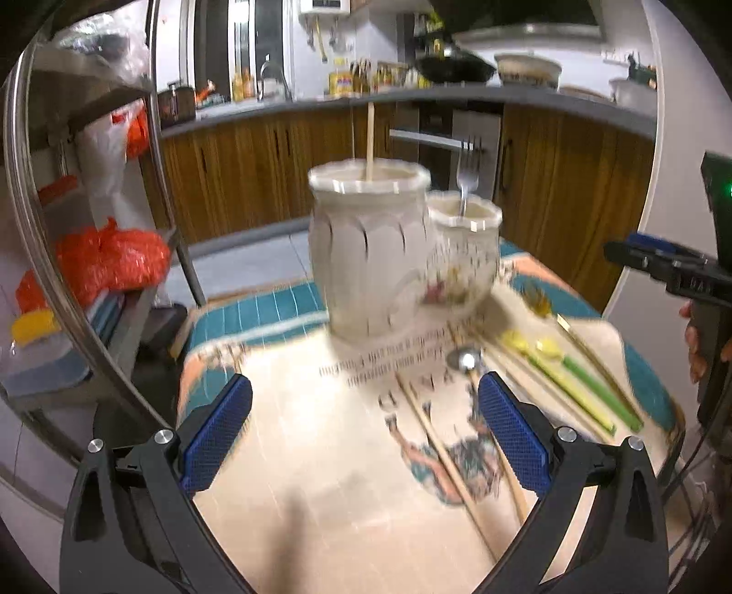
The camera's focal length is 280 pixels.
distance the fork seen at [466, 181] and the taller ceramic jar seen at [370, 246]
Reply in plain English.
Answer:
approx 15.7 centimetres
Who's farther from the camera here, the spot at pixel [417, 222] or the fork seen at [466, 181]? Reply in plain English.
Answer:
The fork seen at [466, 181] is more distant.
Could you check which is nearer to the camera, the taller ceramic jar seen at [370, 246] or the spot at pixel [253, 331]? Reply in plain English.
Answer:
The taller ceramic jar seen at [370, 246] is nearer the lens.
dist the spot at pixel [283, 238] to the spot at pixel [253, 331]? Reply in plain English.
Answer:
About 146.1 centimetres.
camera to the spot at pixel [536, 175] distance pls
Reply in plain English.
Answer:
That's 52.3 centimetres.
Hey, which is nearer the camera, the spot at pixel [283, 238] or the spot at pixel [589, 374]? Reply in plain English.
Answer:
The spot at pixel [589, 374] is nearer.
